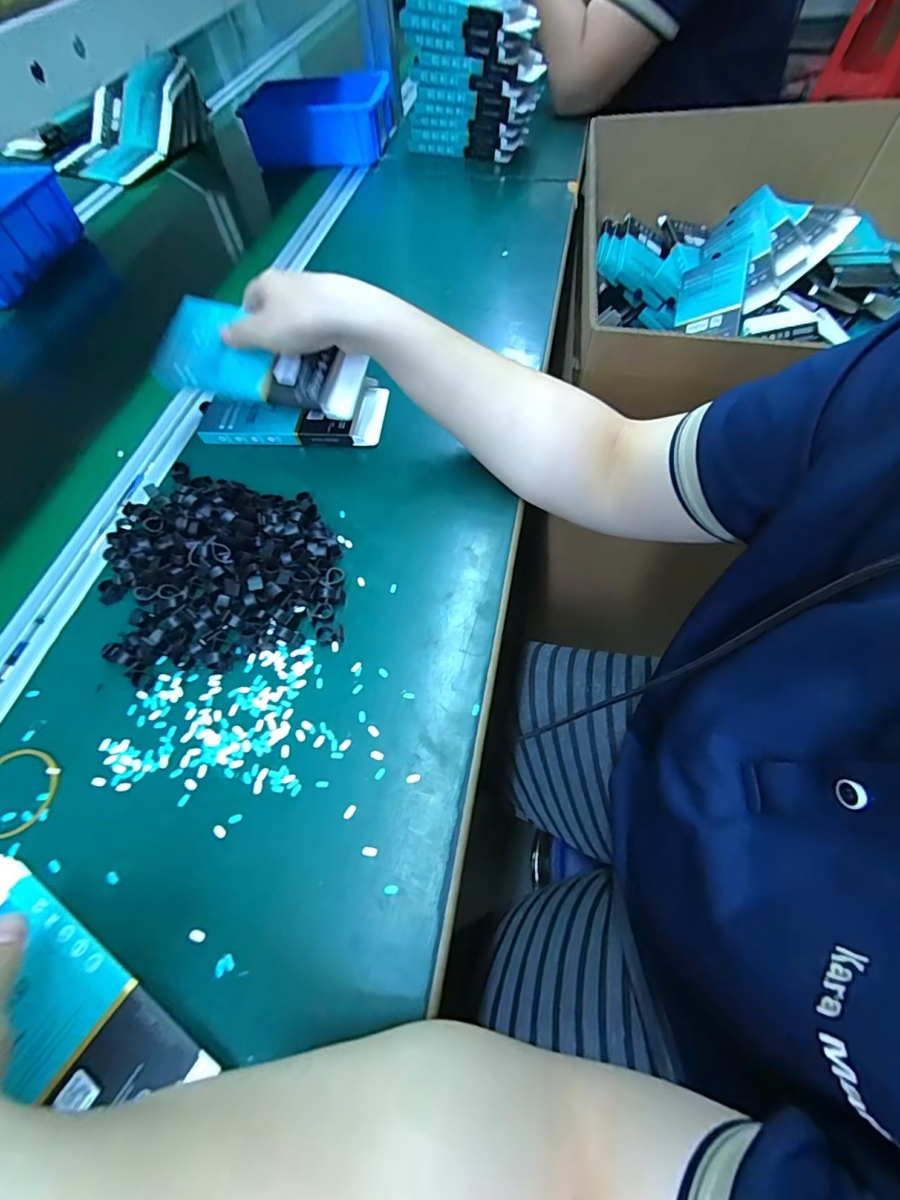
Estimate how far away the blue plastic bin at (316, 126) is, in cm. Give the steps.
Edge pixels: (245, 130), (392, 117)
True size ≈ 21.8 cm
Apparent size = sqrt((392 - 245)^2 + (130 - 117)^2) = 148 px
Focal length ≈ 460 px
Distance = focal length * true size / apparent size = 460 * 21.8 / 148 = 67.8 cm
